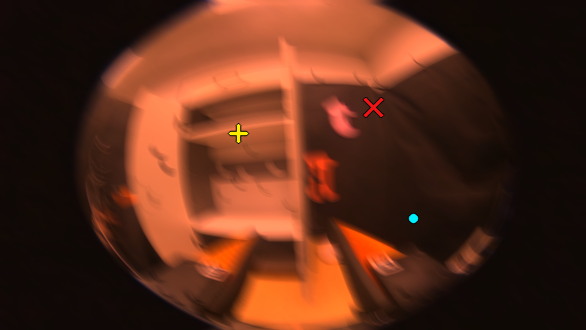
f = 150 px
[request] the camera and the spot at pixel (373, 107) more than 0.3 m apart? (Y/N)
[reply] Y
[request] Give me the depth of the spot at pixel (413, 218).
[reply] 0.550 m
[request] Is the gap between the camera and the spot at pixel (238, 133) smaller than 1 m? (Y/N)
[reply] Y
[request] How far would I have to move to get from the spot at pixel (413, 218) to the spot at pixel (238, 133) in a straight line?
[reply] 0.960 m
